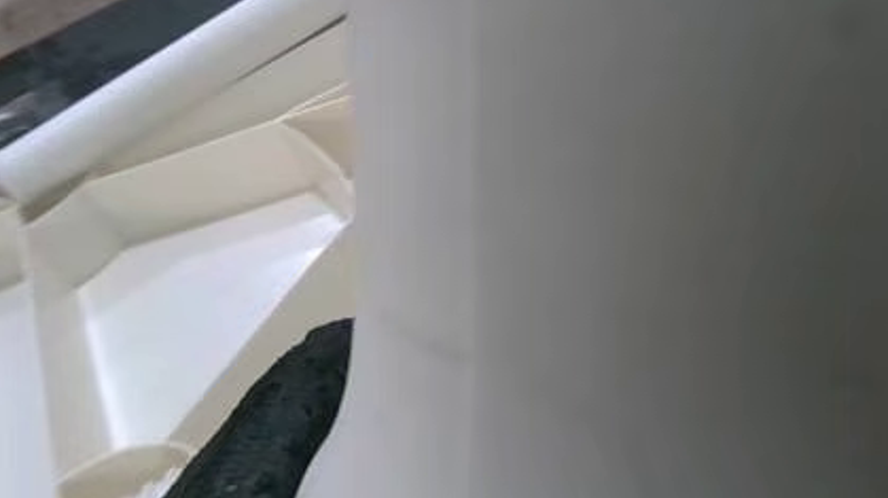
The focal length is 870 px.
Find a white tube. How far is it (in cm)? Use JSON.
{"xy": [285, 11], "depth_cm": 39.3}
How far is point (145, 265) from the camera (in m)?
0.35
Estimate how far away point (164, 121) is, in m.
0.37
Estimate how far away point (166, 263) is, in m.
0.34
